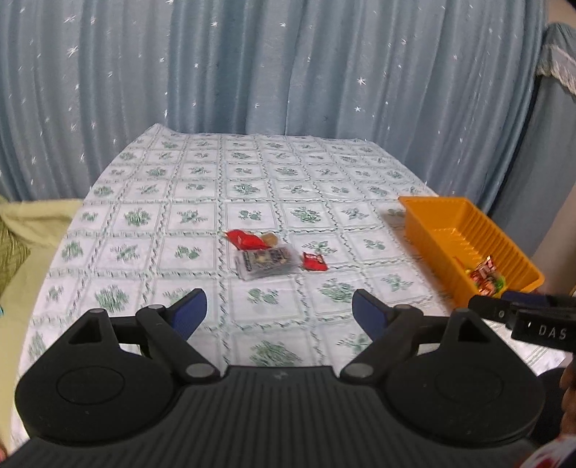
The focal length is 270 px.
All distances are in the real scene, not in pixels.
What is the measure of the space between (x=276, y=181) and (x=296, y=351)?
381 millimetres

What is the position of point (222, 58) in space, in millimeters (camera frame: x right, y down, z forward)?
(-202, -553, 712)

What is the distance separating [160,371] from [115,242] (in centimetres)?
39.4

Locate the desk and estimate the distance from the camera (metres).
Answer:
(251,171), 0.598 metres

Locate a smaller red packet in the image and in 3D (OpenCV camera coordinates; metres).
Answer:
(314, 261), at (0.038, 0.039, 0.383)

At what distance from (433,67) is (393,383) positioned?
1.17 metres

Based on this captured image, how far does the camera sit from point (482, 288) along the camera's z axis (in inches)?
14.11

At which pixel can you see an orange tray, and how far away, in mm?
[432,215], 493 mm

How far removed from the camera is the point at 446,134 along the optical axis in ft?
3.34

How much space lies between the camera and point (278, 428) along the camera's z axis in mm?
44

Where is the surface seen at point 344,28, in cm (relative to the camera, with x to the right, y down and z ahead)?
(19.3, -68.0, 70.2)

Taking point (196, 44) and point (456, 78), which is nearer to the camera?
point (196, 44)

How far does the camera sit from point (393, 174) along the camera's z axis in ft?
2.27

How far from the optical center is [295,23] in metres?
0.63

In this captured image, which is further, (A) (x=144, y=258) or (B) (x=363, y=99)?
(B) (x=363, y=99)

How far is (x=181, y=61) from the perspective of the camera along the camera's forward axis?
659 millimetres

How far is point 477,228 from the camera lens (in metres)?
0.47

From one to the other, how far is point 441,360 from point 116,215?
1.639ft

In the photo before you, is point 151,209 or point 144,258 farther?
point 151,209

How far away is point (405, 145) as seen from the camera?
3.431 feet
